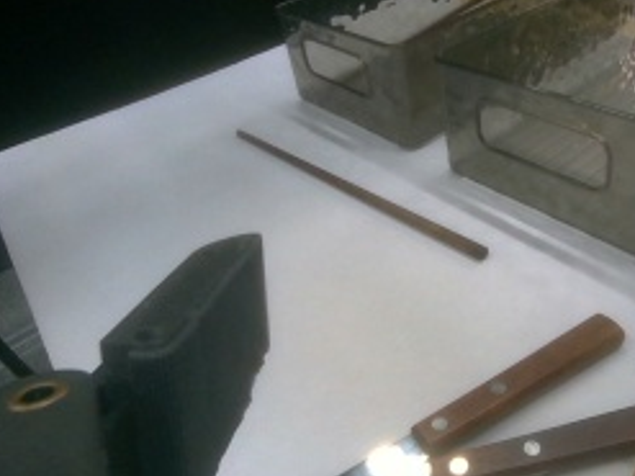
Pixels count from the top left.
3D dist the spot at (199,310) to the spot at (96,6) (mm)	1319
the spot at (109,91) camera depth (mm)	1320
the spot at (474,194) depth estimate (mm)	328
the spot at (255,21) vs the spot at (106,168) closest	spot at (106,168)
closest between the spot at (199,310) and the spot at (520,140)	spot at (199,310)
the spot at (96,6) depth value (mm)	1222
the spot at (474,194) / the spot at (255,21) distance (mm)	1146
